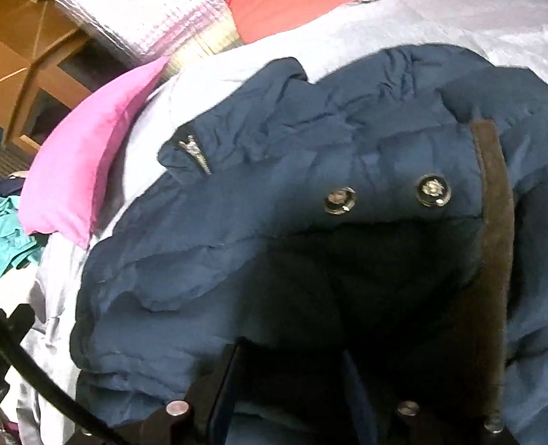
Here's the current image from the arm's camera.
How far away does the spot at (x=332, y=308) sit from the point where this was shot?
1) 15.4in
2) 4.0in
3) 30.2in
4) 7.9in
2

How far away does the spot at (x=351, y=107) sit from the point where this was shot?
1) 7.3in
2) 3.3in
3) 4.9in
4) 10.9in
1

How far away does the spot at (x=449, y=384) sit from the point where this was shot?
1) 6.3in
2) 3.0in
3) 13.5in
2

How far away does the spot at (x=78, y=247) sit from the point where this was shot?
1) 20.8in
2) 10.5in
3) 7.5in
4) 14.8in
1

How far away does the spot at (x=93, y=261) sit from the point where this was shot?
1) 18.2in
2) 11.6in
2

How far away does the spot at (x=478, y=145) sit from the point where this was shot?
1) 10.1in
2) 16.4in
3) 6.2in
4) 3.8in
4

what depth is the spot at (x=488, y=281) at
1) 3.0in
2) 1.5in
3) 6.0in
1

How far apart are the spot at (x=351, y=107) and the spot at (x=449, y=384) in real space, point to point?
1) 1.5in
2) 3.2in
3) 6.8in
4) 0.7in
3

